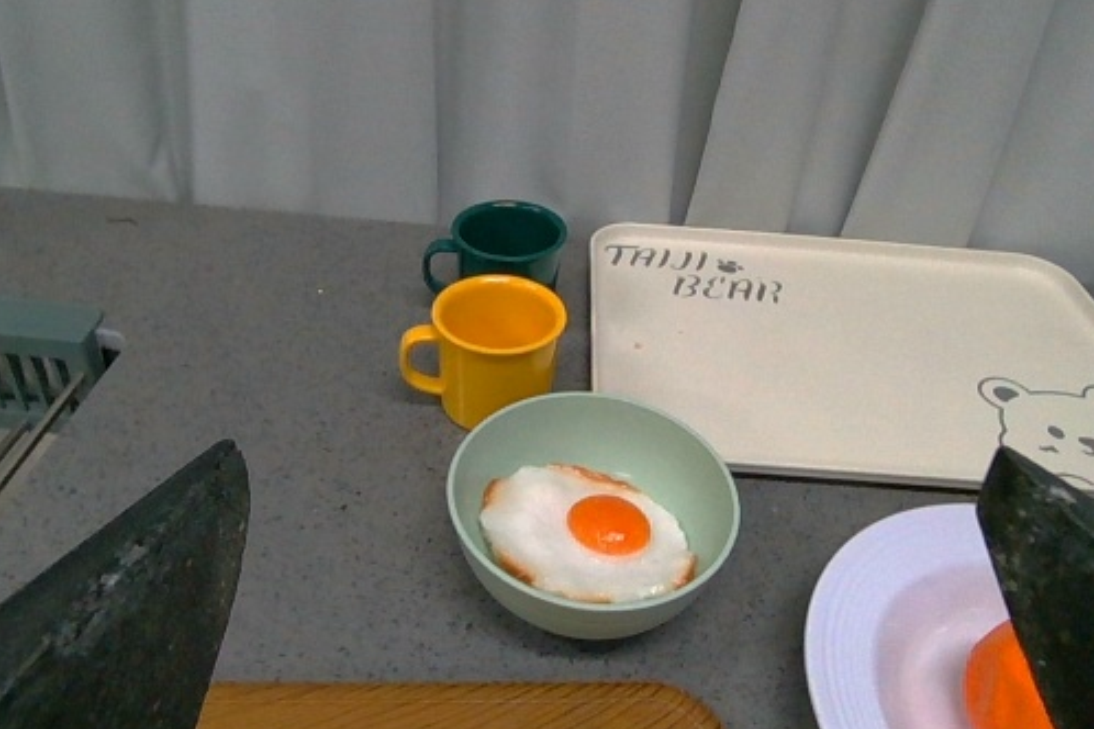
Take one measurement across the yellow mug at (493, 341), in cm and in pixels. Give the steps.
True size ≈ 9.2 cm
Edge pixels: (441, 401), (543, 286)
Apparent size = √((543 − 441)² + (401 − 286)²) = 154 px
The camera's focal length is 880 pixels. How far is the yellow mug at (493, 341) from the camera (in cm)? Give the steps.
Depth = focal length × true size ÷ apparent size = 880 × 9.2 ÷ 154 = 52.6 cm
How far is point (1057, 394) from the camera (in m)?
0.58
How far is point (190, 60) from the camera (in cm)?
68.3
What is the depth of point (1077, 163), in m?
0.66
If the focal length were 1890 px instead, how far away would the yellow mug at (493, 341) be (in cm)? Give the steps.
Depth = focal length × true size ÷ apparent size = 1890 × 9.2 ÷ 154 = 112.9 cm
